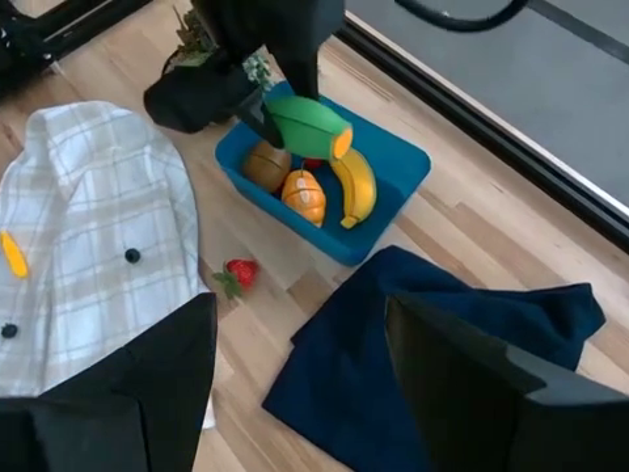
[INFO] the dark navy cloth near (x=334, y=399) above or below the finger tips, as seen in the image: below
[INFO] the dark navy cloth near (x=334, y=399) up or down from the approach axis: down
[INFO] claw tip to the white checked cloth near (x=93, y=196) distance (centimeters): 42.5
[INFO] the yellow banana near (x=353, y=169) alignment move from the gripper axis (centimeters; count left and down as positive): (-7.9, 3.5)
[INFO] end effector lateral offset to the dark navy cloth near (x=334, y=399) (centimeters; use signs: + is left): -5.0
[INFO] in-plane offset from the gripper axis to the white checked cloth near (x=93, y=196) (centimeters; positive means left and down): (20.5, 6.9)
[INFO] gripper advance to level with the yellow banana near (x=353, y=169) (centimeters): 34.5
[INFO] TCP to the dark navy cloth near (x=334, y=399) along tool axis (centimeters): 21.3
